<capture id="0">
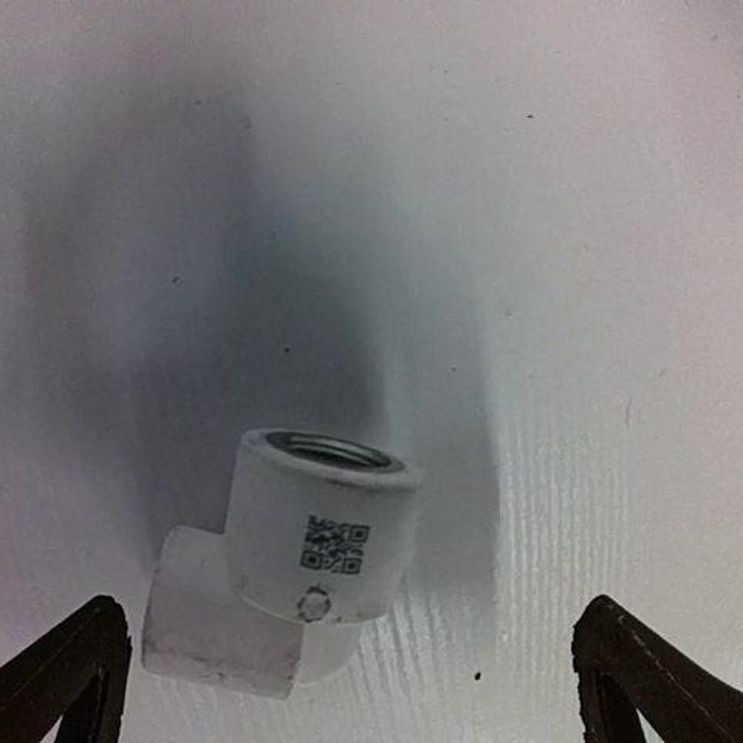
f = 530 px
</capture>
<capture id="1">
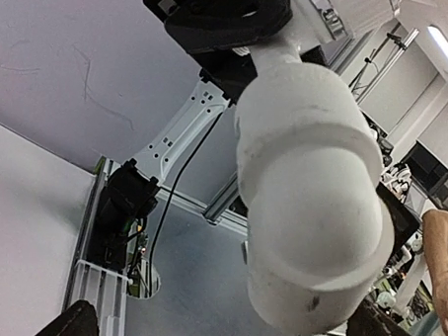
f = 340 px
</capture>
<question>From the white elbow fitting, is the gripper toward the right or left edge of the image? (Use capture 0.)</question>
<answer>Right</answer>
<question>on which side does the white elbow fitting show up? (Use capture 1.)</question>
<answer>Right</answer>
